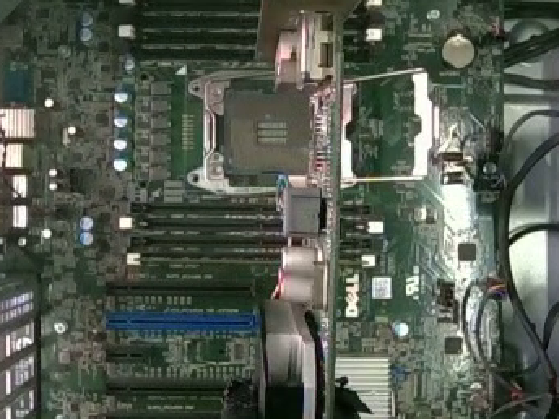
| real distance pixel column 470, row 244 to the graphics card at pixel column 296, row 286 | 26.8 centimeters |
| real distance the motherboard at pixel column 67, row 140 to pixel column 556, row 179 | 30.8 centimeters |
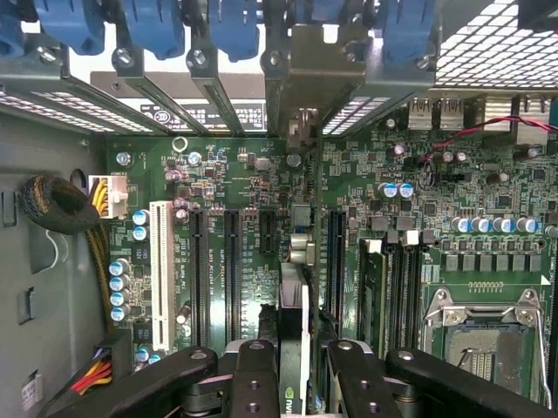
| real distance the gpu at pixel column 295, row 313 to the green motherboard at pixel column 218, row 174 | 10.4 centimeters |
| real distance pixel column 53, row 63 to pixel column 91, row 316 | 15.2 centimeters |
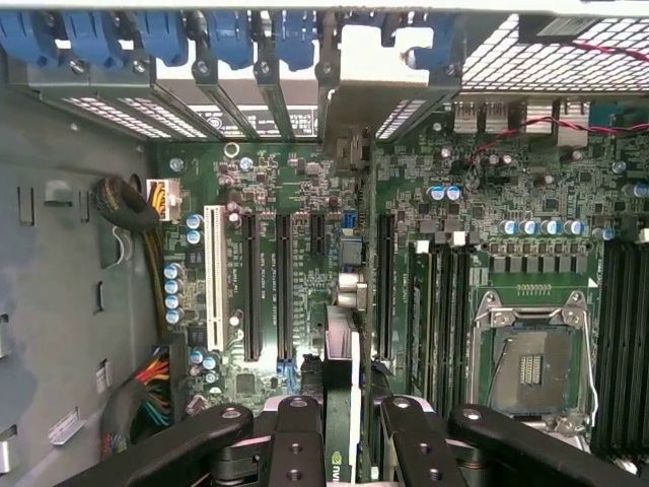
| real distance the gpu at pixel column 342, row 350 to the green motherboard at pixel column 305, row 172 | 13.6 centimeters |
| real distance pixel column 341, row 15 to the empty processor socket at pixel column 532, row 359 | 23.3 centimeters |
